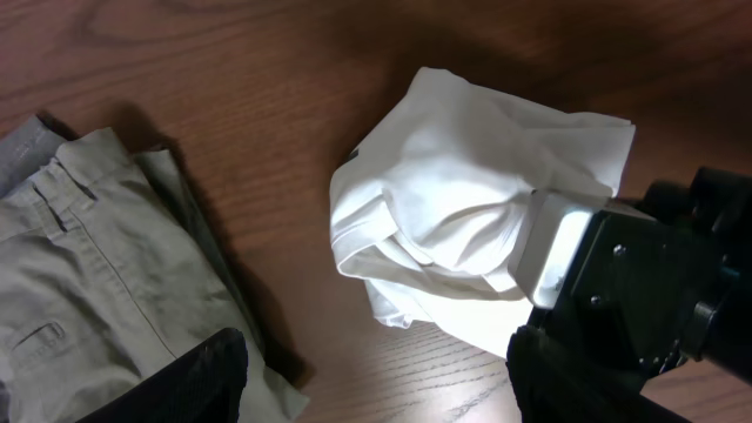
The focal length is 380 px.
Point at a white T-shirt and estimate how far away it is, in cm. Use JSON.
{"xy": [468, 146], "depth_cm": 23.6}
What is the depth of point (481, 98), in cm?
25.4
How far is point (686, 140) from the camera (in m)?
0.33
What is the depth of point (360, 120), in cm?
34.2
